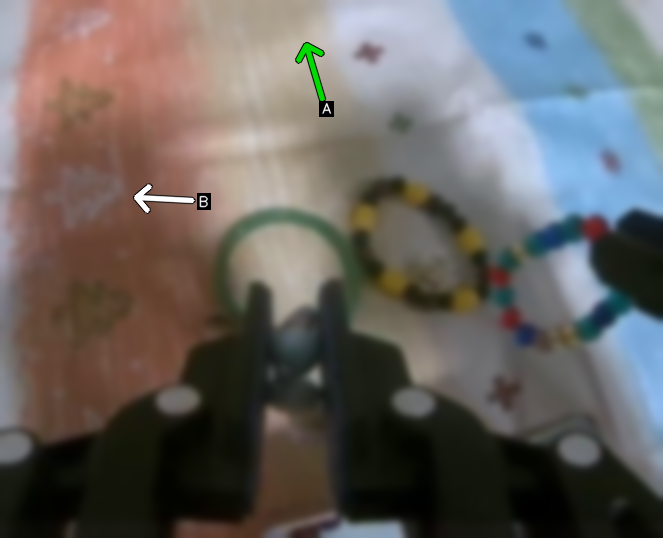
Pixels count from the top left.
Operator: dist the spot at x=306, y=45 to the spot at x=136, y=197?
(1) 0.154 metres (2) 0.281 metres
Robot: 1
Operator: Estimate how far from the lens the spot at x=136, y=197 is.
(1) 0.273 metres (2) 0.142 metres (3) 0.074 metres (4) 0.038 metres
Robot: 1
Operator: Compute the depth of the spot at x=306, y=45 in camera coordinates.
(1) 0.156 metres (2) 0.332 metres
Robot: 2
